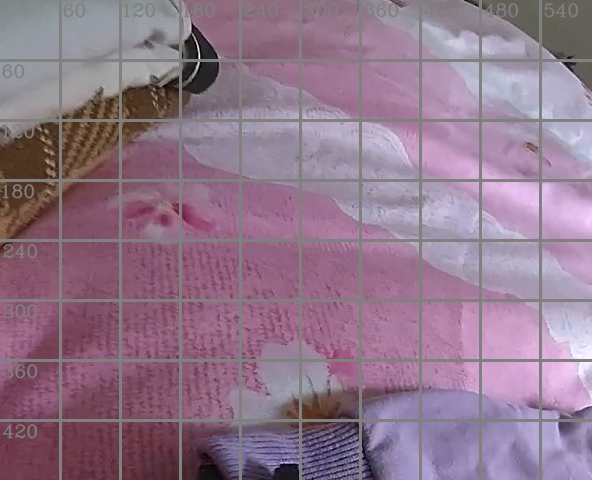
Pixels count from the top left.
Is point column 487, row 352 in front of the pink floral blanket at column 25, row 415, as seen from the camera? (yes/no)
No.
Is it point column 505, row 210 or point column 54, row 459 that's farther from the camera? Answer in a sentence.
Point column 505, row 210 lies farther out.
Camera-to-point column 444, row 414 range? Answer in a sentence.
Its depth is about 6.3in.
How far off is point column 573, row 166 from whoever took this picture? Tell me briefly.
Approximately 21.2in.
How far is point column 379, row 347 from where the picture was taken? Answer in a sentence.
It's 7.1in away.
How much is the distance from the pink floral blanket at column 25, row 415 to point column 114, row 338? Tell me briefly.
1.6in
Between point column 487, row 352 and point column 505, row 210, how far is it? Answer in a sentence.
My estimate is 8.2in.
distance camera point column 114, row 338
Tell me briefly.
5.8in.
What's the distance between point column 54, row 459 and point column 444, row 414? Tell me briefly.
Looks like 5.4in.
